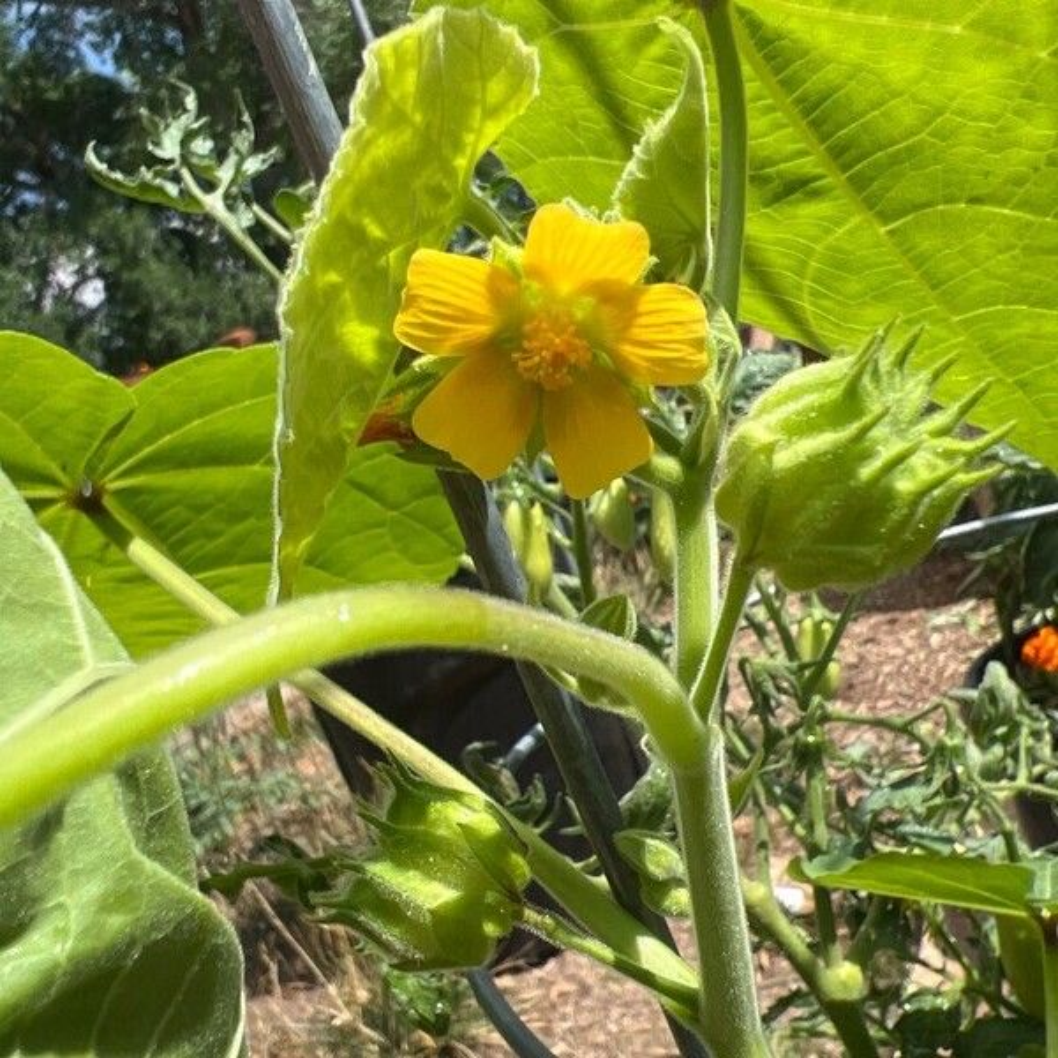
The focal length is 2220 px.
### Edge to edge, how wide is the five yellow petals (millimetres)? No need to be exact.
23 mm

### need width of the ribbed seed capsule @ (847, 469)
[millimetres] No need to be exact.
17 mm

